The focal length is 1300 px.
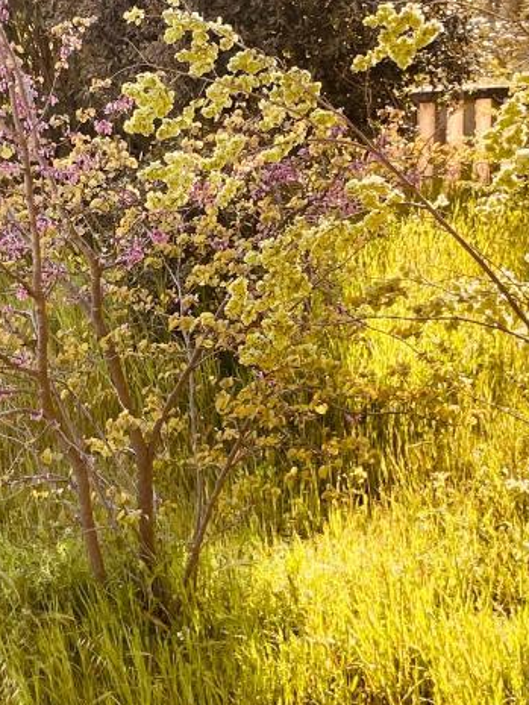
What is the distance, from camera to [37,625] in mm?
3015

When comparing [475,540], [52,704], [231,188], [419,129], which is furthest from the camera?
[419,129]

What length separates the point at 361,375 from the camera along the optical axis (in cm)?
339

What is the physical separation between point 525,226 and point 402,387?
3.32 meters

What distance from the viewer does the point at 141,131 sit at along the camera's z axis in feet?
7.47

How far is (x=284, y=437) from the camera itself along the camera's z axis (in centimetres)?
409

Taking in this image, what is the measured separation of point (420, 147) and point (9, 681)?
167 cm

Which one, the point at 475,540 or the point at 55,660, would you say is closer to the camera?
the point at 55,660

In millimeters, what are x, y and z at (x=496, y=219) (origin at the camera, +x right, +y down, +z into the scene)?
(1122, -649, 6335)

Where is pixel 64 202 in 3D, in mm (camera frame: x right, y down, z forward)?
(-523, -392, 3345)

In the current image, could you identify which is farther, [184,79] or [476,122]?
[476,122]

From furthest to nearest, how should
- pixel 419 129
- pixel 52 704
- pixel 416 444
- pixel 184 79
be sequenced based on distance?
pixel 419 129 → pixel 184 79 → pixel 416 444 → pixel 52 704

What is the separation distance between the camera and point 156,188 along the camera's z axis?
182 inches

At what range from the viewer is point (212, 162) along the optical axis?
7.39 ft

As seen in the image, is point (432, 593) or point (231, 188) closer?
point (231, 188)

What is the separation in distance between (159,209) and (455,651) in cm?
110

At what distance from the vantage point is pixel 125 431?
3233mm

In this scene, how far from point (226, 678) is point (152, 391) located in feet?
3.09

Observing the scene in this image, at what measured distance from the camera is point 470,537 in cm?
341

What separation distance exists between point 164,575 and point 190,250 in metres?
2.16

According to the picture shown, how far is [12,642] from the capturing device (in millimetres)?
2910

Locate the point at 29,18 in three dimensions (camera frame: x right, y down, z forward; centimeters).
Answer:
(-118, -168, 637)

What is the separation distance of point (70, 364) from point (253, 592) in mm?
1151
